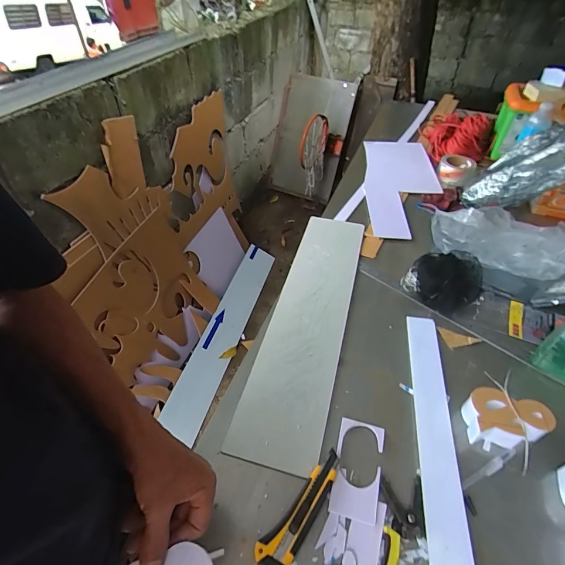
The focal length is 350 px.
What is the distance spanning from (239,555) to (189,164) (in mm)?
1351

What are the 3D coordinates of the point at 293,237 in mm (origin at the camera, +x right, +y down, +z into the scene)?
(64, -268, 2069)

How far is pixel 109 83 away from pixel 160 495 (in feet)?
3.545

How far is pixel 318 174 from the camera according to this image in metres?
2.231

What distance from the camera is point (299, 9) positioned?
2261mm

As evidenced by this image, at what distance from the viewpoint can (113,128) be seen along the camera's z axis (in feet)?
3.396

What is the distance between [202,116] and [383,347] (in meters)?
1.241

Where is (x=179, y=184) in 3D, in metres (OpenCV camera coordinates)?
(-0.418, -0.399, 1.427)

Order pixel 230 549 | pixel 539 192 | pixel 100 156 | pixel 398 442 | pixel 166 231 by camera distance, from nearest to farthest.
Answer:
1. pixel 230 549
2. pixel 398 442
3. pixel 539 192
4. pixel 100 156
5. pixel 166 231

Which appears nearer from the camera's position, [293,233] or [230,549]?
[230,549]

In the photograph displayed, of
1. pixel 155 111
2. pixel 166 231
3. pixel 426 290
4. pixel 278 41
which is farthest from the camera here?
pixel 278 41

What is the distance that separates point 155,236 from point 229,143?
71.0 cm

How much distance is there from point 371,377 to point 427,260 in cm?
29.4

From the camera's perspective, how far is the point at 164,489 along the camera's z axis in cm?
32.8

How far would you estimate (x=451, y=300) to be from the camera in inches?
27.20

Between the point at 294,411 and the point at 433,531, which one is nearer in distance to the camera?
the point at 433,531

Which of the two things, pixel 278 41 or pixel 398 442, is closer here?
pixel 398 442

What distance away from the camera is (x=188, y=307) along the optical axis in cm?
151.1

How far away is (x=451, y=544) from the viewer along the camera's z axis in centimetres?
42.1

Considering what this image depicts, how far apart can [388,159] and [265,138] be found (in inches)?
44.25

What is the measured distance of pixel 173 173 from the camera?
1348mm

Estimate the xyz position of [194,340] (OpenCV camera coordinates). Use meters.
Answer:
(-0.380, 0.249, 1.513)

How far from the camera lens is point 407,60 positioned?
2141mm
